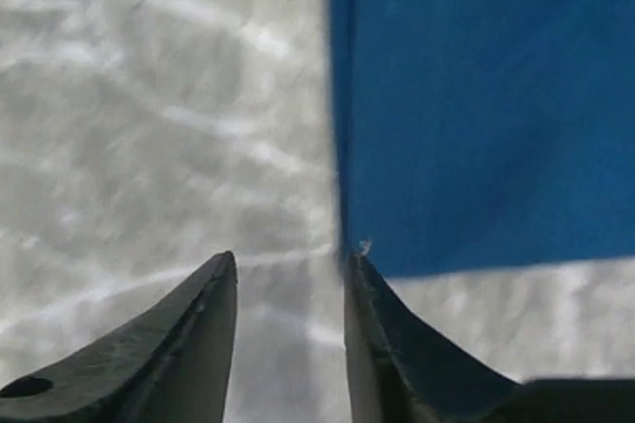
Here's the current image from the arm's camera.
the navy cloth near (579, 37) sideways distance from gripper ... 3 inches right
approach-axis distance from the gripper tips to the navy cloth near (579, 37) ... 3 inches
